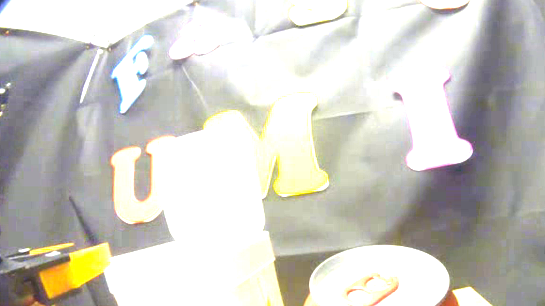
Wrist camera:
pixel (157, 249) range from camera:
456 mm.
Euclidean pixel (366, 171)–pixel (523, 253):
485 mm.
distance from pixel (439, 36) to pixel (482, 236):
651 mm.
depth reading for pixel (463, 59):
660 mm.
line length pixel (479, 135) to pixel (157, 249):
752 mm.
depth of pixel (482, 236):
576 mm.
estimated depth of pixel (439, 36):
716 mm.
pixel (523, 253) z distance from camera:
512 mm.
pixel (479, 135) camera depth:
615 mm.
